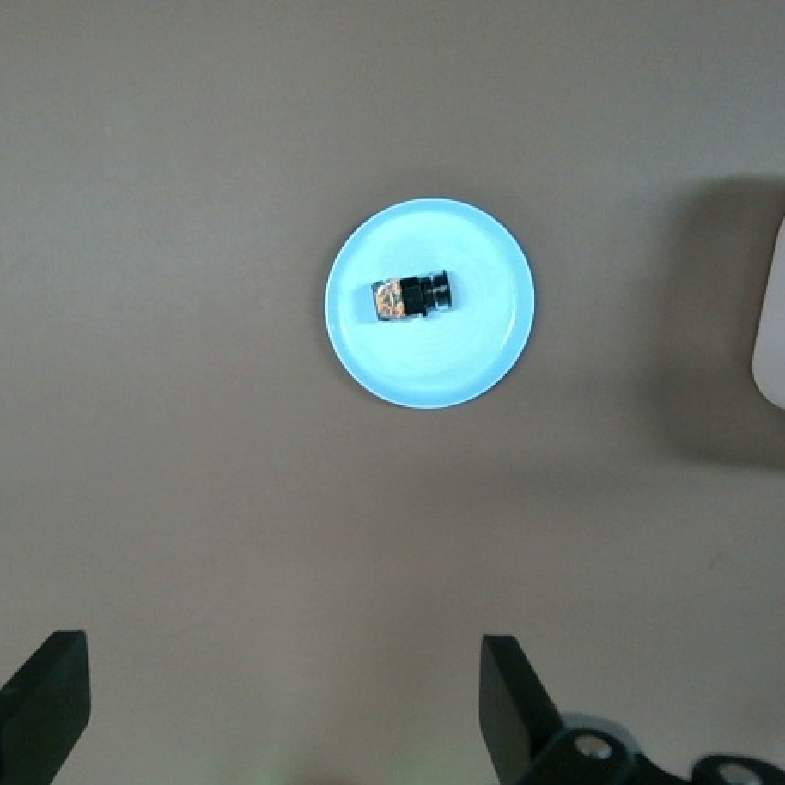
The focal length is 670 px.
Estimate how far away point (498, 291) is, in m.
0.598
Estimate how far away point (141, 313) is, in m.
0.630
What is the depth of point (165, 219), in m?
0.613
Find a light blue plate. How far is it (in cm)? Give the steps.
Location: (433, 361)
Endpoints: (325, 304), (533, 304)
Size in pixels = 533 - 325 = 208 px
Real size ≈ 18.6 cm
Distance from the camera = focal length × real size / size in pixels = 670 × 18.6 / 208 = 59.9 cm
